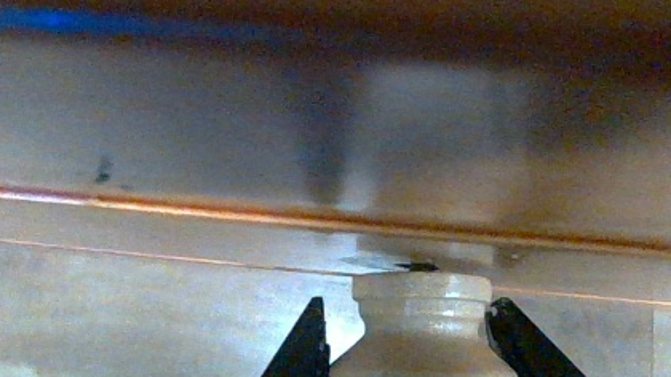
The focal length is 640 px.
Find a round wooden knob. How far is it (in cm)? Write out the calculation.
Position in the image: (424, 353)
Edge pixels: (340, 358), (496, 352)
Size in pixels = √((496 - 340)² + (358 - 352)²) = 156 px
True size ≈ 2.0 cm
Distance = focal length × true size / size in pixels = 640 × 2.0 / 156 = 8.2 cm
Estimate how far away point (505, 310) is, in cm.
9.1
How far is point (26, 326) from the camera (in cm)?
45.8
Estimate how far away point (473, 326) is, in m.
0.084
